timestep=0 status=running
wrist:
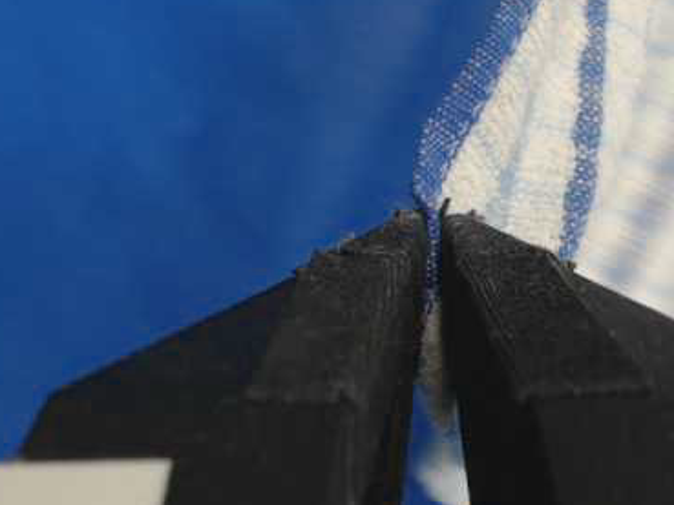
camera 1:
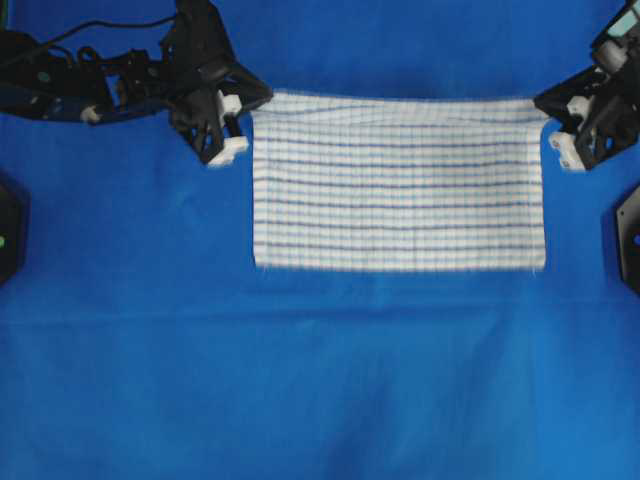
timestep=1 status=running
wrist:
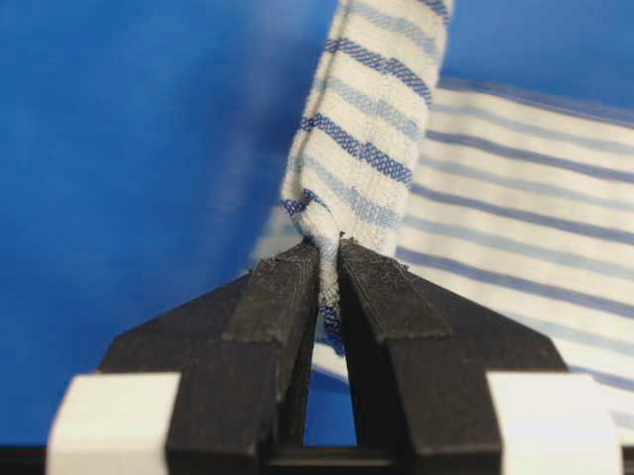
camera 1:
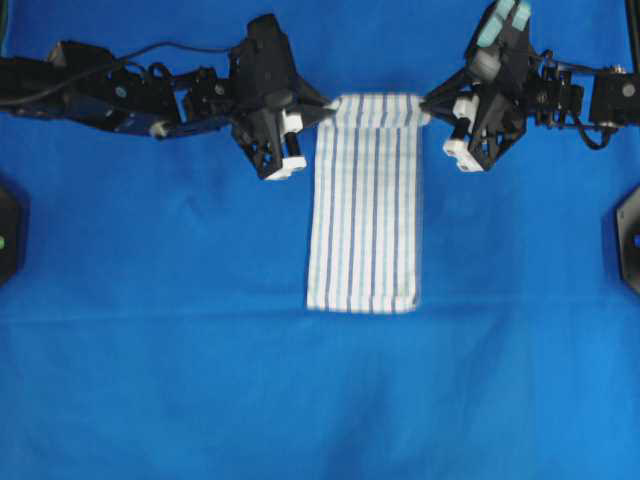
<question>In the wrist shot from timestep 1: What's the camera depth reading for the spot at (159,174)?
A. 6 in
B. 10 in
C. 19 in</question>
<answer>B</answer>
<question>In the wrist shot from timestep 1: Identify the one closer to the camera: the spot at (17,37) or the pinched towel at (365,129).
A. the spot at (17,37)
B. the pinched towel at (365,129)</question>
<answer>B</answer>
